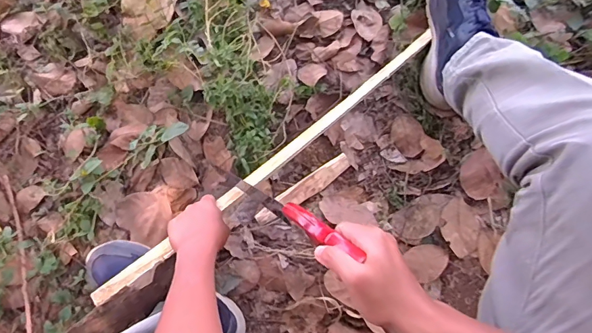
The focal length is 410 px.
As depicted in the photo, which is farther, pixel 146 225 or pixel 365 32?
pixel 365 32

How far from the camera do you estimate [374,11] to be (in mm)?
911

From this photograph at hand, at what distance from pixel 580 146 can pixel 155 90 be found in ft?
2.46

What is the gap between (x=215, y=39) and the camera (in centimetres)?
83.6

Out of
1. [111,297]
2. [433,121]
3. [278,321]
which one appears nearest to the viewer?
[111,297]

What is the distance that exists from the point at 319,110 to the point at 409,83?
0.19 meters

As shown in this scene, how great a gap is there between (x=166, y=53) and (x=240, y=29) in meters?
0.16

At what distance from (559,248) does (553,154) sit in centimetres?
9.4

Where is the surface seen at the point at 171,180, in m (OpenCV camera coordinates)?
(-0.253, 0.027, 0.830)

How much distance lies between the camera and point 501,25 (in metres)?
0.85

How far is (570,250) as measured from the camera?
0.40m

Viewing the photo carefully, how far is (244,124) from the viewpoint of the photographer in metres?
0.81

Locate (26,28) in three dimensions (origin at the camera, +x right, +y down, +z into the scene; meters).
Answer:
(-0.593, -0.303, 0.881)

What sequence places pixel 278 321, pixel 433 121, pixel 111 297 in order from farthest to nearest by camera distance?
pixel 433 121 > pixel 278 321 > pixel 111 297

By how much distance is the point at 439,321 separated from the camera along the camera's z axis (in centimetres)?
37.9

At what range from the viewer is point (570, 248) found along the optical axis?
1.297ft

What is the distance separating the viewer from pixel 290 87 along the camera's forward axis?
2.802ft

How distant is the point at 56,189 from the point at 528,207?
78.6cm

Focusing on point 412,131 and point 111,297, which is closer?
point 111,297

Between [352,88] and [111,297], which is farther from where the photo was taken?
[352,88]

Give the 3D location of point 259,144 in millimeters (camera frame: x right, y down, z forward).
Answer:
(-71, -42, 800)

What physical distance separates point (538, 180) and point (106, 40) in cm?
85.8

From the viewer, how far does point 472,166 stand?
0.78 metres
